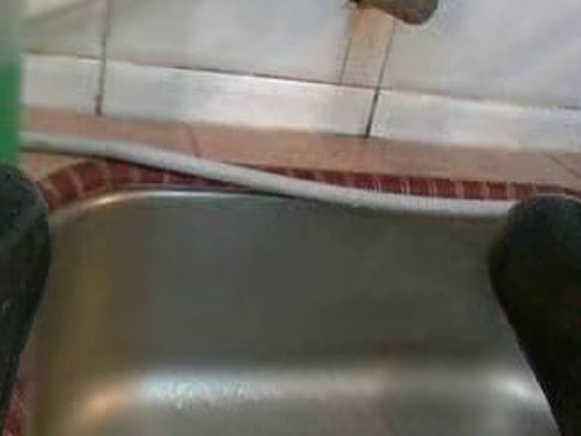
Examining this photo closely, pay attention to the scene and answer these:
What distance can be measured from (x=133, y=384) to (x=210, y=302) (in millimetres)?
67

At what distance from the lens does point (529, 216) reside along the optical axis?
9.9cm

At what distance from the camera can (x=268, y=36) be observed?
46.1 cm

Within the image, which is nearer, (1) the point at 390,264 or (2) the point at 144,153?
(2) the point at 144,153

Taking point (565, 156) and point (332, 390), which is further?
point (565, 156)

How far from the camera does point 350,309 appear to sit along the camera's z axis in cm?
47.0

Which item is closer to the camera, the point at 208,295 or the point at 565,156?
the point at 208,295

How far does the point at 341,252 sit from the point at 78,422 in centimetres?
18.1

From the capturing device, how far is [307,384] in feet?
1.578

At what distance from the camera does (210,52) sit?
45.4 cm

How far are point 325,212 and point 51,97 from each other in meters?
0.183

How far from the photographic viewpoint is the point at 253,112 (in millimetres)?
480

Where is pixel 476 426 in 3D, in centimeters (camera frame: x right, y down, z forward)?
(12.3, 13.9, 50.3)

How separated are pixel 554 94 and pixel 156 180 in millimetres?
319

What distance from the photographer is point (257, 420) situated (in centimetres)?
45.7

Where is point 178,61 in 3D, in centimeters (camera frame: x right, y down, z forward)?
(-7.2, -10.0, 45.0)

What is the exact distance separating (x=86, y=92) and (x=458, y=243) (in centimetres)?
25.2

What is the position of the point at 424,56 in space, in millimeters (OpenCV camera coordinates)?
(91, -112, 502)

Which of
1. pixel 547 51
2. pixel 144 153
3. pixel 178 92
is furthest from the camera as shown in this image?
pixel 547 51

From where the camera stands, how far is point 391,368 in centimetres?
50.4

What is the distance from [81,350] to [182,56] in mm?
191

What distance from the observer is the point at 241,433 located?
446mm

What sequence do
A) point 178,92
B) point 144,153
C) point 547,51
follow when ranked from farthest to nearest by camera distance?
point 547,51
point 178,92
point 144,153
